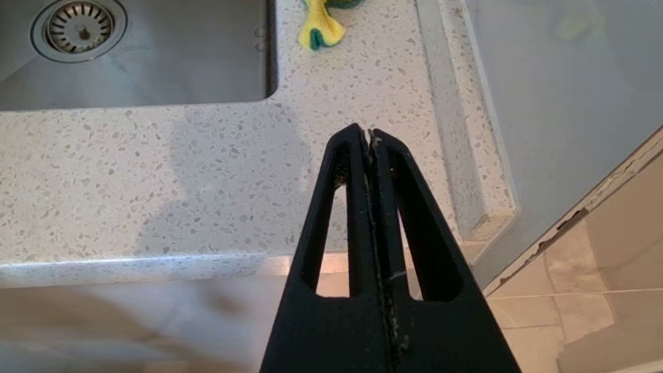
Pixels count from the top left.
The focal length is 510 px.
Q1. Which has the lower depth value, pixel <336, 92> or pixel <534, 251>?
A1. pixel <534, 251>

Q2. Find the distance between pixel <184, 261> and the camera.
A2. 285 mm

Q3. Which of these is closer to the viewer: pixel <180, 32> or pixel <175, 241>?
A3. pixel <175, 241>

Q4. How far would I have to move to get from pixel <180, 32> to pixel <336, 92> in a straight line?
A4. 379 mm

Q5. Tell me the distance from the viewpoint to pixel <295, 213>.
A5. 293 mm

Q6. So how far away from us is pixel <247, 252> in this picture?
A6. 283 mm

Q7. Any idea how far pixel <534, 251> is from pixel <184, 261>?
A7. 186 mm

